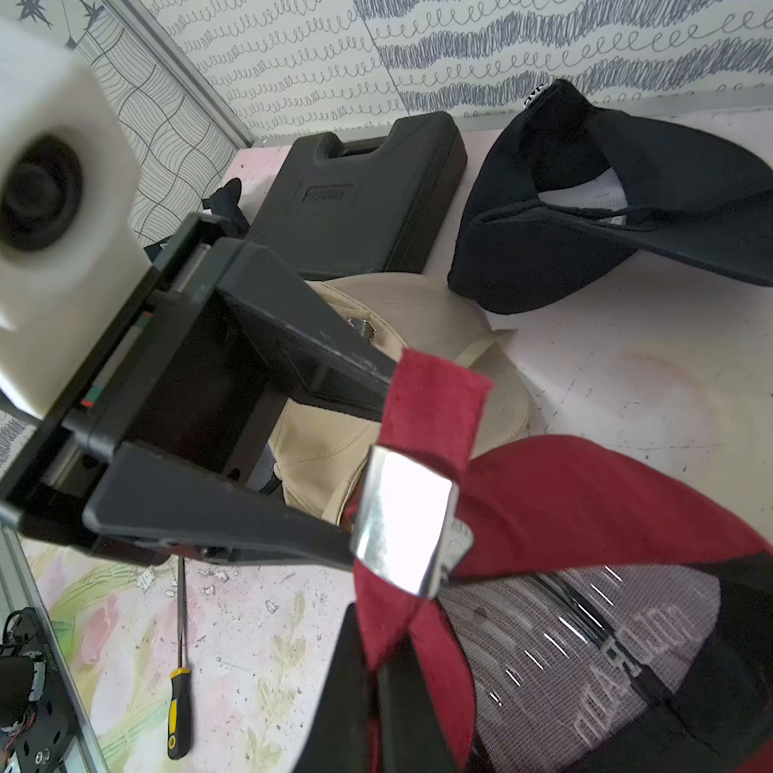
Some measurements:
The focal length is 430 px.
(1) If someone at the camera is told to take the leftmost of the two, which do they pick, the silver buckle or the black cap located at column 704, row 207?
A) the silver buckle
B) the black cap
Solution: A
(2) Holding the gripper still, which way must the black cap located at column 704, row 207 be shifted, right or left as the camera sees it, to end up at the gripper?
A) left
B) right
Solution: A
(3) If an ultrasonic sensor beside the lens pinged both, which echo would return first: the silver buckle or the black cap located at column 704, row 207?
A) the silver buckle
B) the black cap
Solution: A
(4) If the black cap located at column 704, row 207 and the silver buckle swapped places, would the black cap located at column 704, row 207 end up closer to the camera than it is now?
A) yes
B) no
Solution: A
